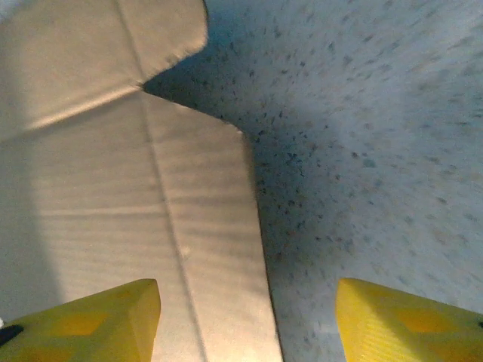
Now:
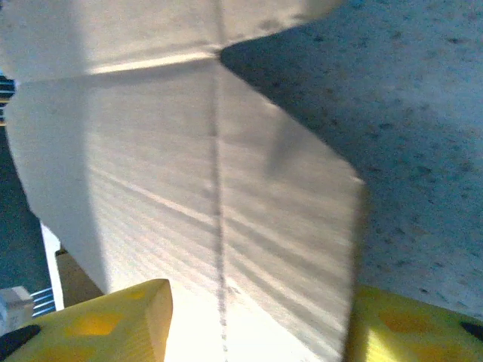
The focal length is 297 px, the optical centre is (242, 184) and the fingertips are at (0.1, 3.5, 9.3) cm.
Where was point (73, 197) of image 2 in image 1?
[25, 252]
